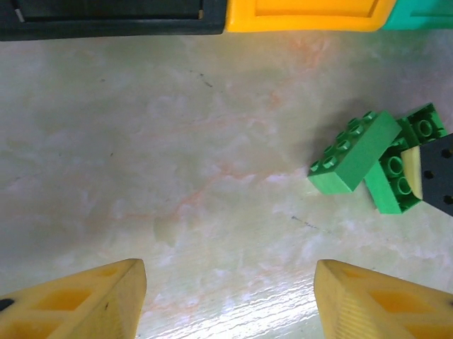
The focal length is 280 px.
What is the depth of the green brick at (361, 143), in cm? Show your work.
True size ≈ 7.1 cm
Edge pixels: (321, 191), (388, 113)
Apparent size = √((388 - 321)² + (191 - 113)²) = 103 px
Depth = focal length × true size / apparent size = 280 × 7.1 / 103 = 19.3 cm
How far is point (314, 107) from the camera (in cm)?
21.3
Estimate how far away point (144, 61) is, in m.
0.18
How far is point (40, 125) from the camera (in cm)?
16.1
